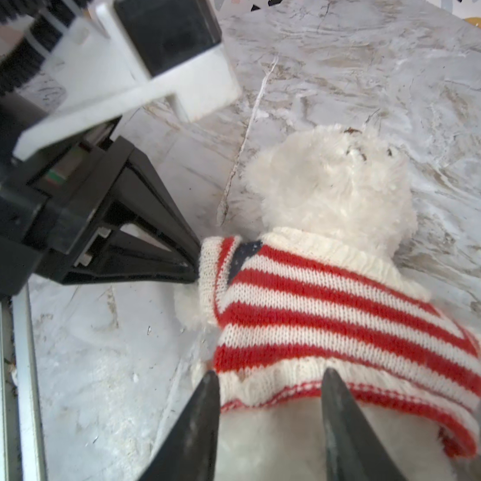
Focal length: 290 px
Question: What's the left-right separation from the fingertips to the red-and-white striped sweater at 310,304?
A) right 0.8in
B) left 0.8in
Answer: A

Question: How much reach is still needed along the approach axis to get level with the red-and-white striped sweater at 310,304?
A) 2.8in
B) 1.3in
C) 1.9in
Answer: C

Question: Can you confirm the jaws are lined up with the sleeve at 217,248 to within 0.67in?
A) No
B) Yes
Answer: A

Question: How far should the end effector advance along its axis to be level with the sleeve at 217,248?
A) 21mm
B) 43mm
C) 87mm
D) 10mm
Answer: C

